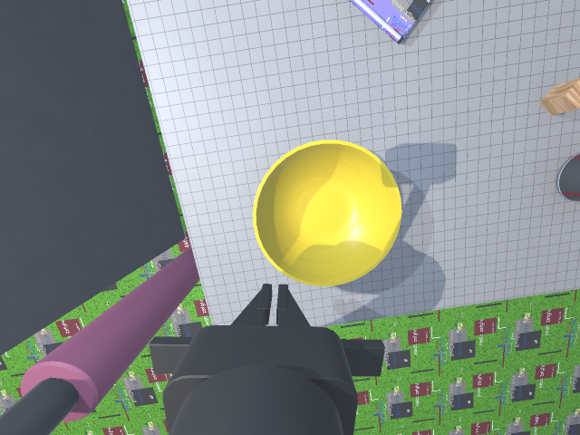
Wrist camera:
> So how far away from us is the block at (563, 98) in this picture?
About 196 millimeters
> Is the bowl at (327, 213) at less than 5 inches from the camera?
No
